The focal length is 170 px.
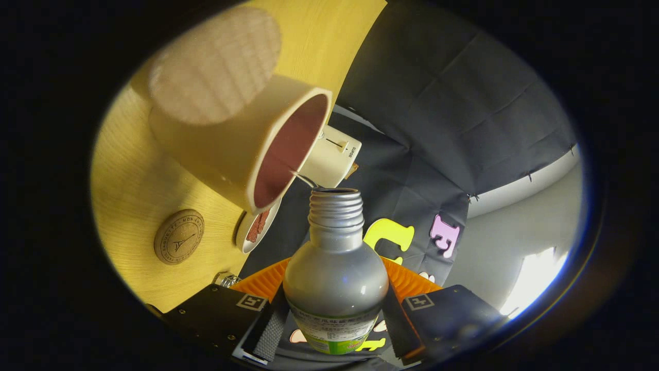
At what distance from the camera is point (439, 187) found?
41.11 inches

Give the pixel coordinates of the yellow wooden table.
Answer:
(128,175)

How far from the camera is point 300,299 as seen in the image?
3.01 inches

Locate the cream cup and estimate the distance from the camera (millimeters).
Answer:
(242, 141), 43 millimeters

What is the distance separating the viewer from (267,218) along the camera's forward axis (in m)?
0.44

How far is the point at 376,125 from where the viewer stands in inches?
39.33

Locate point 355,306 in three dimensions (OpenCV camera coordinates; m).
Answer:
(0.012, 0.072, 0.072)

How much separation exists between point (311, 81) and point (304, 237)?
2.061ft

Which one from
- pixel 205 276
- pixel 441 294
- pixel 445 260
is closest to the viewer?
pixel 441 294

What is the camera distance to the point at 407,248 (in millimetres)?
815

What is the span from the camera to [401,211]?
0.87 meters

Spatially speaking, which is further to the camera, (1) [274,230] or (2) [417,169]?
(2) [417,169]

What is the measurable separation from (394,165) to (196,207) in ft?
3.21

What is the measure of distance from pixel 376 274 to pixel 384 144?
1.01m

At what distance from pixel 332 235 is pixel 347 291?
0.04 m

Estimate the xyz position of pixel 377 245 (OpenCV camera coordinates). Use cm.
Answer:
(21.1, 29.6, 76.4)

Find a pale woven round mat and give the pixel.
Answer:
(216, 64)

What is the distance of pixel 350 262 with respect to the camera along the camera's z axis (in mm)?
83

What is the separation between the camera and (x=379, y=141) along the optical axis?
969 mm

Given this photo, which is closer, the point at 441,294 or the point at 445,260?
the point at 441,294

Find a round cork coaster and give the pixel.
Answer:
(179, 236)

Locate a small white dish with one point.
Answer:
(267, 231)

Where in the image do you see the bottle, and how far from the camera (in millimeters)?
[334,268], 80 millimeters
